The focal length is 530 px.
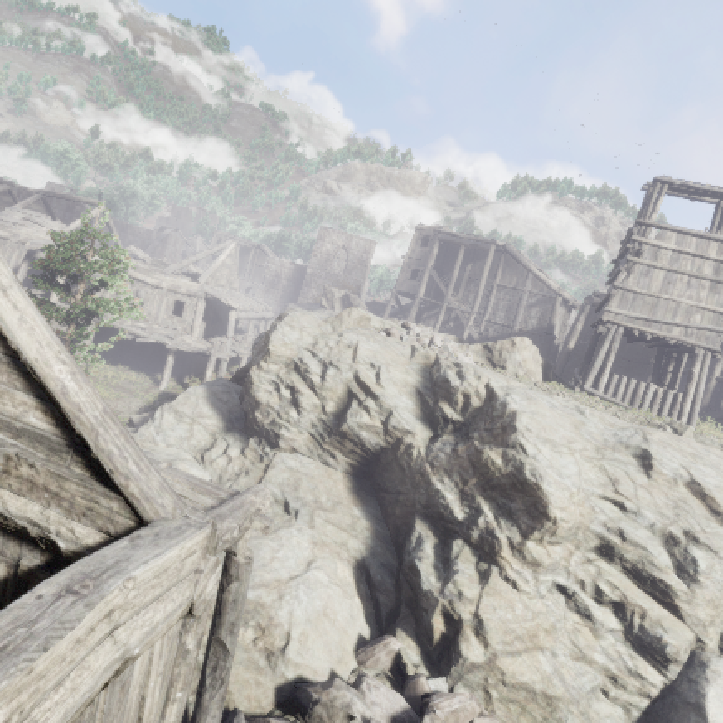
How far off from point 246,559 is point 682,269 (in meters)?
18.2

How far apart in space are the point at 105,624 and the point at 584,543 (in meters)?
10.2

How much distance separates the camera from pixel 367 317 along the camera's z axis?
696 inches

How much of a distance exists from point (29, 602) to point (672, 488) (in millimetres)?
12845

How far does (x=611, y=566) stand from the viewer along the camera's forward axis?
37.9 feet

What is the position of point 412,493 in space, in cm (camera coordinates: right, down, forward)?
(118, 313, 1330)

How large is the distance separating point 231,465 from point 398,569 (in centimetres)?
559

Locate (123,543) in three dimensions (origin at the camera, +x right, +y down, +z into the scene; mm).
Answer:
(-1959, 1472, 4383)

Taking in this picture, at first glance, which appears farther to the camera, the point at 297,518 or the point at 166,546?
the point at 297,518

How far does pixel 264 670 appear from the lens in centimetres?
969

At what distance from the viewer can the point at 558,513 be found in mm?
10987

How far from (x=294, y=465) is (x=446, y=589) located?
5554 mm

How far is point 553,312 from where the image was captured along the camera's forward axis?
38.7 meters

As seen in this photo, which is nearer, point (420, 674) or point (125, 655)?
point (125, 655)

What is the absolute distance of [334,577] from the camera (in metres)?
12.2

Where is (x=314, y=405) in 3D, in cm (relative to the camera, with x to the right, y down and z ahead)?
(-137, 118, 1502)

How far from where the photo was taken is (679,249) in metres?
19.1

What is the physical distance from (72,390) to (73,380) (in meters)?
0.12

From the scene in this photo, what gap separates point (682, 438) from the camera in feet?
46.4

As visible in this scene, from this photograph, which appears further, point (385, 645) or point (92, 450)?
point (385, 645)

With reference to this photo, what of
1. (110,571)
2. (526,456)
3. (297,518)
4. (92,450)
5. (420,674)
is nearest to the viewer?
(110,571)

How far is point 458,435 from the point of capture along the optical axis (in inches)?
535

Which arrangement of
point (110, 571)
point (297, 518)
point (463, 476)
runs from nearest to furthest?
point (110, 571), point (463, 476), point (297, 518)
